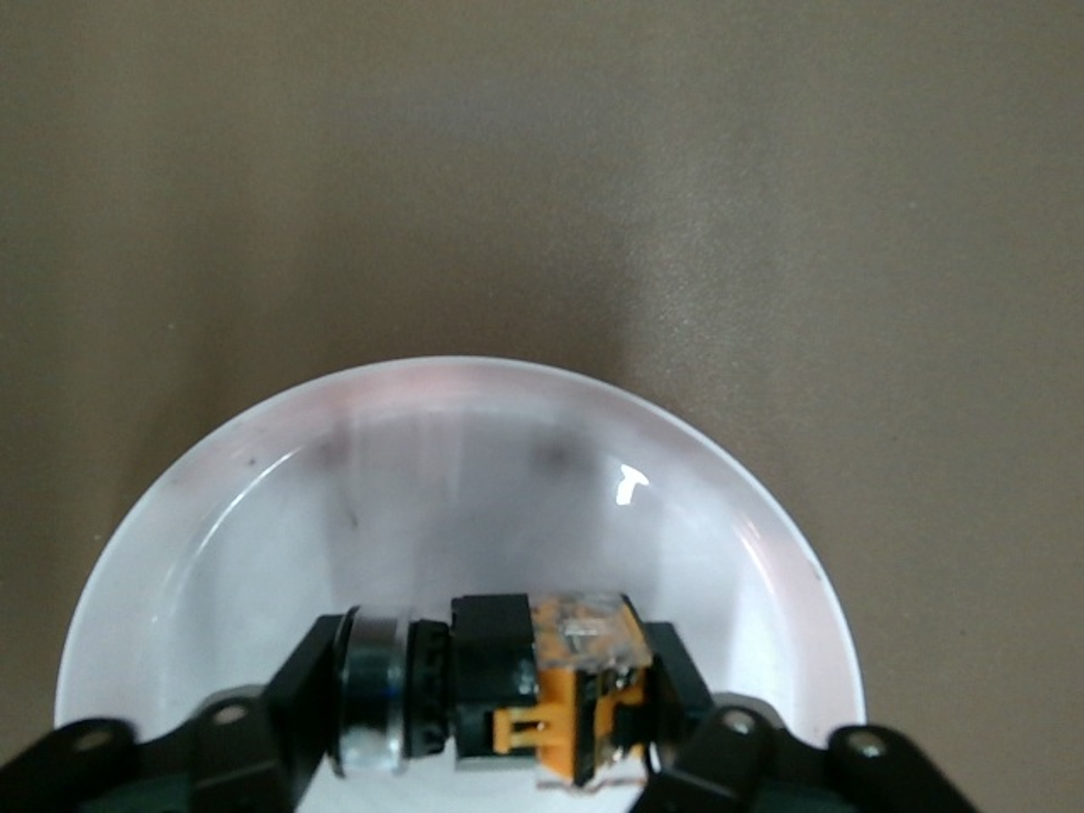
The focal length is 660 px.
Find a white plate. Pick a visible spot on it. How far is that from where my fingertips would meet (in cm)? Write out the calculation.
Where the fingertips would meet: pixel (503, 648), depth ≈ 16.4 cm
White plate: pixel (419, 481), depth ≈ 15.8 cm
Ahead = object depth - fingertip depth = 15.8 - 16.4 = -0.6 cm
Right of the fingertips ≈ -2.0 cm
Down from the fingertips ≈ -4.2 cm
Straight-line distance = √(ahead² + right² + down²) = √((-0.6)² + (-2.0)² + (-4.2)²) = 4.7 cm
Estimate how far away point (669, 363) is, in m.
0.161
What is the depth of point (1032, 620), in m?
0.168
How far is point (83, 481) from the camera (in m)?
0.163
